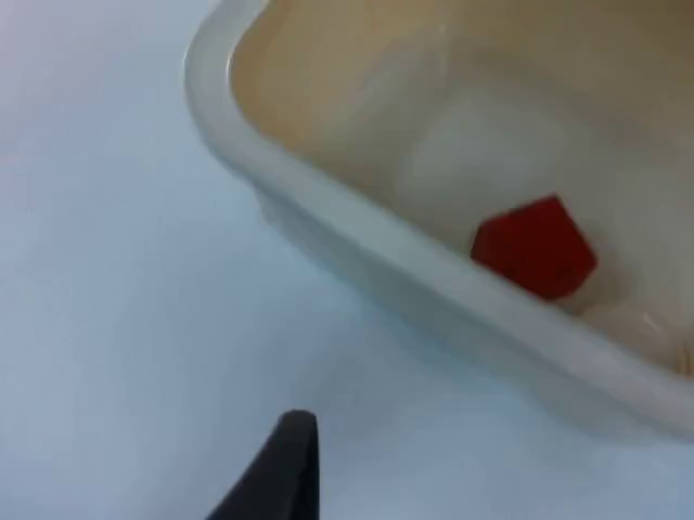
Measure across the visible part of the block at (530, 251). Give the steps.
Real size: about 5.9 cm
Edge pixels: (505, 212), (561, 297)
Size in pixels = sqrt((561 - 505)^2 + (297 - 212)^2) = 102 px
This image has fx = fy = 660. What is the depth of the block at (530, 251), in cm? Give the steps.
Depth = focal length * real size / size in pixels = 660 * 5.9 / 102 = 38.2 cm
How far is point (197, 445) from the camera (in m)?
0.406
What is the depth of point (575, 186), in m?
0.453
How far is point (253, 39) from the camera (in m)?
0.367
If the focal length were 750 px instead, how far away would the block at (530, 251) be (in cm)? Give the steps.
Depth = focal length * real size / size in pixels = 750 * 5.9 / 102 = 43.4 cm
